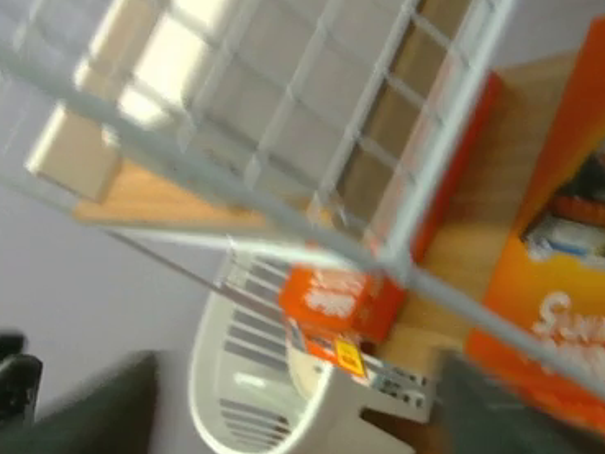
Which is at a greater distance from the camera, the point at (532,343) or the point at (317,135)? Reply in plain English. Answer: Of the pair the point at (532,343) and the point at (317,135), the one farther out is the point at (532,343).
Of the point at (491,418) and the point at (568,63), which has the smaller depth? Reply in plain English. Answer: The point at (491,418) and the point at (568,63) differ in depth, and the closer of them is the point at (491,418).
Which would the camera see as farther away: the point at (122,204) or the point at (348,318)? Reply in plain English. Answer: In this photo, of the point at (122,204) and the point at (348,318), the more distant one is the point at (348,318).
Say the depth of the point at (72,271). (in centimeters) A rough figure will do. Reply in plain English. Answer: In this image, the depth of the point at (72,271) is roughly 78 cm.
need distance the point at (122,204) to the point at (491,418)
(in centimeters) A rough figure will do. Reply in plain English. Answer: The distance of the point at (122,204) from the point at (491,418) is about 21 cm.
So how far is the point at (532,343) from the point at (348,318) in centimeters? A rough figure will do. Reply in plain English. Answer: Taking depth into account, the point at (532,343) and the point at (348,318) are 22 cm apart.
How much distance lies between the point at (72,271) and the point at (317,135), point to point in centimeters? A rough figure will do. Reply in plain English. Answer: The direct distance between the point at (72,271) and the point at (317,135) works out to 73 cm.
